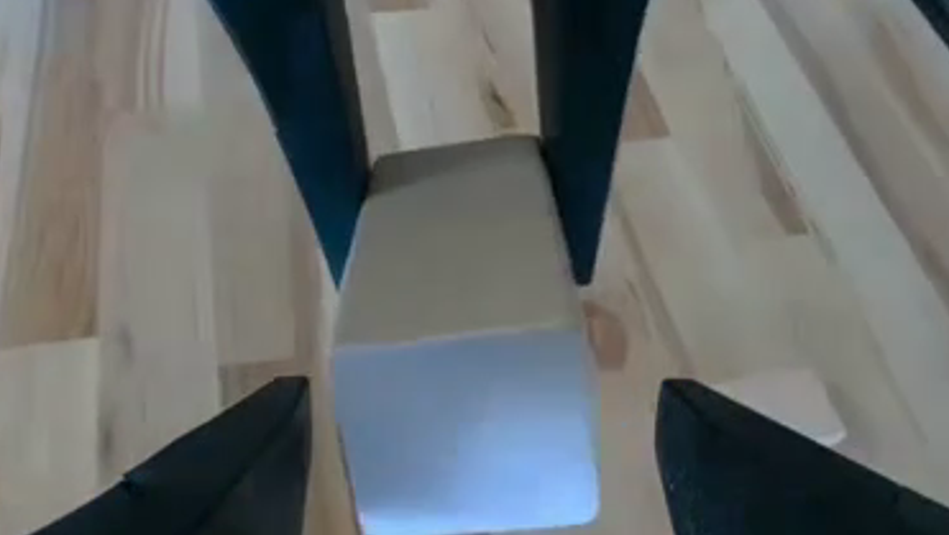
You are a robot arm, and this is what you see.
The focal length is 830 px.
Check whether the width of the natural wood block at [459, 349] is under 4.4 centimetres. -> Yes
